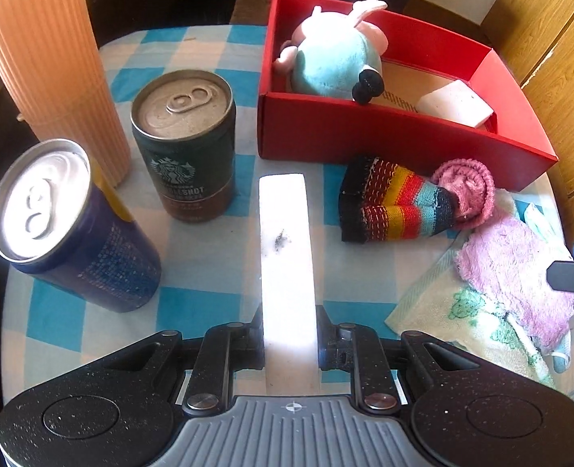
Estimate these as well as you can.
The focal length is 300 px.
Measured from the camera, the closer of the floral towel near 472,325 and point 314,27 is the floral towel near 472,325.
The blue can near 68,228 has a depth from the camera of eight centimetres.
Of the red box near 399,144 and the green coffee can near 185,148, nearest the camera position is the green coffee can.
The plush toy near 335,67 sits nineteen centimetres from the camera.
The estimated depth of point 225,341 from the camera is eight centimetres.
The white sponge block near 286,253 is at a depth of eleven centimetres.
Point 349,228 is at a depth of nineteen centimetres.
